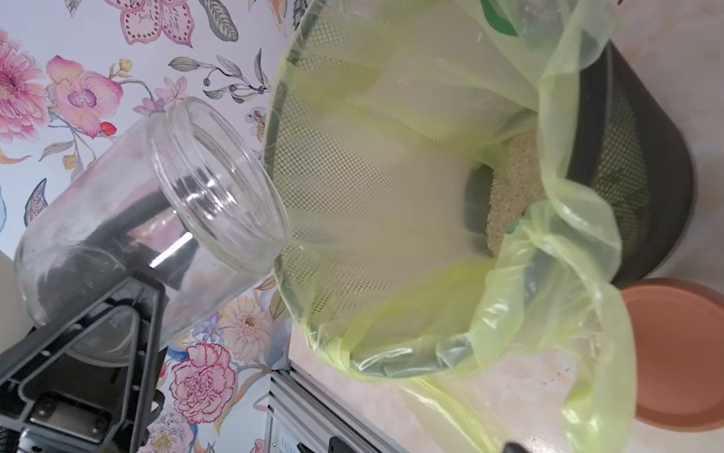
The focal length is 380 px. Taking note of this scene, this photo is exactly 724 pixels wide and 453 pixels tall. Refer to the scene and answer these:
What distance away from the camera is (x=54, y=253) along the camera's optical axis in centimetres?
13.3

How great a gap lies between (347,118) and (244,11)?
19.43 inches

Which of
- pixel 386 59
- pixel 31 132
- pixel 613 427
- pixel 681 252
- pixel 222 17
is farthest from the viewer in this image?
pixel 222 17

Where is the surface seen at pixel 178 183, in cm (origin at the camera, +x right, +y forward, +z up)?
(-6.5, 12.7, 1.4)

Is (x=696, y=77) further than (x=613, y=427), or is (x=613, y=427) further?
(x=696, y=77)

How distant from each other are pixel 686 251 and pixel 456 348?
27.7 centimetres

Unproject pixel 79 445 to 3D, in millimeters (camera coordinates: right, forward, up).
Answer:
(-116, 136, -84)

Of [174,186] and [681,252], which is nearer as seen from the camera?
[174,186]

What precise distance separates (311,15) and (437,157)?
17.7 cm

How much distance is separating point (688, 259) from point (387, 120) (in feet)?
0.84

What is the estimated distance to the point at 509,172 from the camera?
16.55 inches

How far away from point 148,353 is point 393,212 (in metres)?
0.26

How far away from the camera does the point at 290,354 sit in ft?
2.46

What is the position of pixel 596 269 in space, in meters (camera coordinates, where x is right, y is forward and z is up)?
(0.074, 0.135, -0.014)

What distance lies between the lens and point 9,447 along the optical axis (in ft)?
0.53

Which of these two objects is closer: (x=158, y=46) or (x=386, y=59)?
(x=386, y=59)

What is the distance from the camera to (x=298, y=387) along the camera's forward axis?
2.372ft

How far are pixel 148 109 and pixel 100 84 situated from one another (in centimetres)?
7.3

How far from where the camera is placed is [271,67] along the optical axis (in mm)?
724

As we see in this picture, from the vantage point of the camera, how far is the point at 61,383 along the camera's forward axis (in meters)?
0.14

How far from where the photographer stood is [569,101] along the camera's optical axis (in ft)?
0.48

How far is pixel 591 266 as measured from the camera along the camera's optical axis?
5.33 inches

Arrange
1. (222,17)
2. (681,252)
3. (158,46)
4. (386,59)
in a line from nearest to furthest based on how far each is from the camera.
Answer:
1. (386,59)
2. (681,252)
3. (158,46)
4. (222,17)
